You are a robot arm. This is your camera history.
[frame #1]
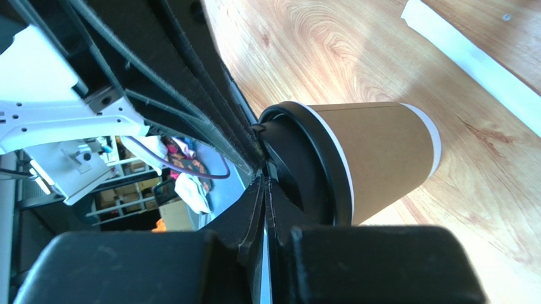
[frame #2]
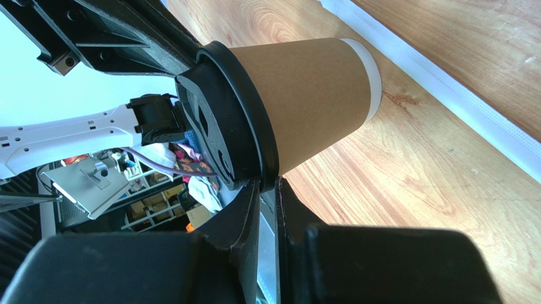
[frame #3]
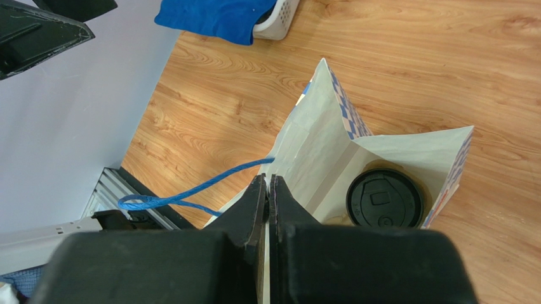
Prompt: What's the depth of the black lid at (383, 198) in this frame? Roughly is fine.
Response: 13 in

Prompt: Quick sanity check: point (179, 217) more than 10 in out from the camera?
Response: Yes

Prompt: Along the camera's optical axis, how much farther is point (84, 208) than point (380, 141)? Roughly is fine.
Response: 26 in

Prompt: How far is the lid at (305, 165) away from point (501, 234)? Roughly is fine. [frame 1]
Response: 5 in

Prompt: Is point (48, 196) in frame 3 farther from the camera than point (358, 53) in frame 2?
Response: Yes

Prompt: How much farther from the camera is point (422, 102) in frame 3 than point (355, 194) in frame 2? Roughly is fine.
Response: 8 in

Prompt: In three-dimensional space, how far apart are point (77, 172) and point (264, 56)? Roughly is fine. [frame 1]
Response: 34 in

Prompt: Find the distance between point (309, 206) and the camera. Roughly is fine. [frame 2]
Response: 13 in

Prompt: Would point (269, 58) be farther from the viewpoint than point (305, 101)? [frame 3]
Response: Yes

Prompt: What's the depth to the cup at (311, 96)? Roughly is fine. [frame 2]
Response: 6 in

